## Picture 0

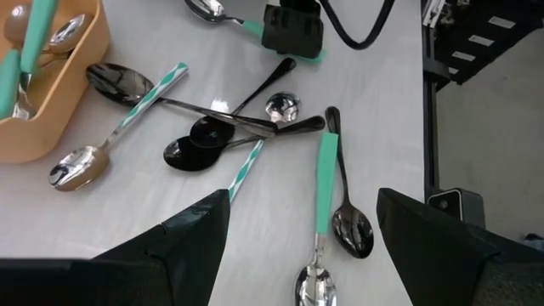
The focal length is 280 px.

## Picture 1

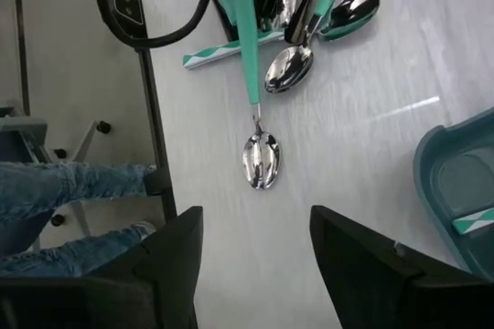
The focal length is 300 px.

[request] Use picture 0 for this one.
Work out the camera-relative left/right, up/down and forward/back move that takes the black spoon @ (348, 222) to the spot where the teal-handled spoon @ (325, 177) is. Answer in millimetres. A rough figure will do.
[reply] left by 18 mm; up by 42 mm; forward by 21 mm
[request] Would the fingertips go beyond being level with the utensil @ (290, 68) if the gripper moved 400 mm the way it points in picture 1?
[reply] yes
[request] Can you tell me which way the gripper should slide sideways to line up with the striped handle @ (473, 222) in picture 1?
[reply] right
